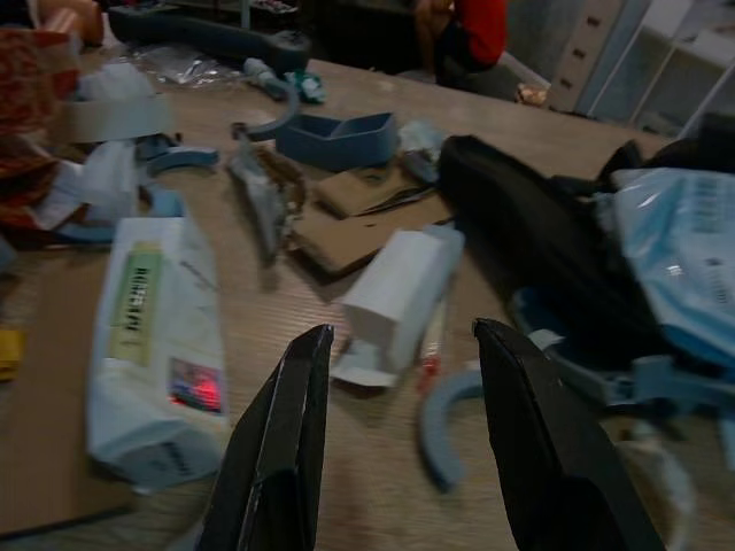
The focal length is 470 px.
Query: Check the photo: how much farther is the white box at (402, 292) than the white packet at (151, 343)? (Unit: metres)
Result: Depth difference is 0.052 meters.
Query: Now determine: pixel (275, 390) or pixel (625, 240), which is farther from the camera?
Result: Pixel (625, 240), by depth.
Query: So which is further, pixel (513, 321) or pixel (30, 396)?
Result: Probably pixel (513, 321).
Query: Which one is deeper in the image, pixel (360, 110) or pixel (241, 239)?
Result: My answer is pixel (360, 110).
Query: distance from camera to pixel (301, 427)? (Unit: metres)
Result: The camera is 0.076 meters from pixel (301, 427).
